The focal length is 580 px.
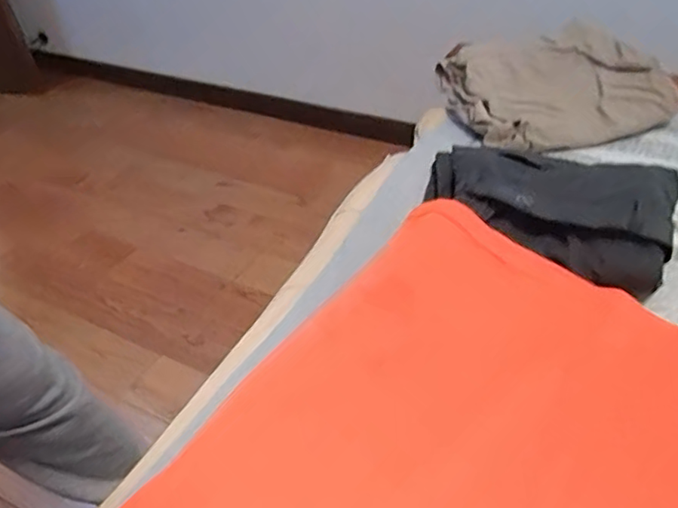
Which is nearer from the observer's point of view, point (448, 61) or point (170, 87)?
point (448, 61)

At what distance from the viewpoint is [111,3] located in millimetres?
2188

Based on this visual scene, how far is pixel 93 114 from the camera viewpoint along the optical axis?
2.38 meters

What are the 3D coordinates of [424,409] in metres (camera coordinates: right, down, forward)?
(0.080, 0.145, 0.538)

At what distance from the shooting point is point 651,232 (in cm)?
52.4

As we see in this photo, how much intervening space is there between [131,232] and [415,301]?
128.3 cm

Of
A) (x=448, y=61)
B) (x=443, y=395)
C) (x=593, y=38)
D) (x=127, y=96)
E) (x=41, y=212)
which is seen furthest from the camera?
(x=127, y=96)

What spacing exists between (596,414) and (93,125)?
7.546 ft

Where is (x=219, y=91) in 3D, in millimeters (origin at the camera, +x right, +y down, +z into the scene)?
(-468, -636, 2310)

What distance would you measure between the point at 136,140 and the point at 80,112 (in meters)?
0.31

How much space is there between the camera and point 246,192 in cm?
169.3

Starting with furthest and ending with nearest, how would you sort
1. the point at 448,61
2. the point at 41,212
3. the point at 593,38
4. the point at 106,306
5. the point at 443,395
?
the point at 41,212 → the point at 106,306 → the point at 448,61 → the point at 593,38 → the point at 443,395

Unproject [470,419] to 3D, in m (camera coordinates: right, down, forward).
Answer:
(0.120, 0.151, 0.524)

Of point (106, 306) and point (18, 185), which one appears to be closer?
point (106, 306)

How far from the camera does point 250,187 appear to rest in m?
1.72

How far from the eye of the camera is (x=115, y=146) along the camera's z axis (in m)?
2.23

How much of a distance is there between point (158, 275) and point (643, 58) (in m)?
1.16

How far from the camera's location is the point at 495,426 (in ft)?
1.69

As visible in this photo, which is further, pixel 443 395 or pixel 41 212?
pixel 41 212

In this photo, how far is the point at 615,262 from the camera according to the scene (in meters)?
0.54

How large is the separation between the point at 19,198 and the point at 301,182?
0.89 metres

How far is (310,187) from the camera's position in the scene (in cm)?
176.9

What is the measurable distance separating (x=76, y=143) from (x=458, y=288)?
2131 mm
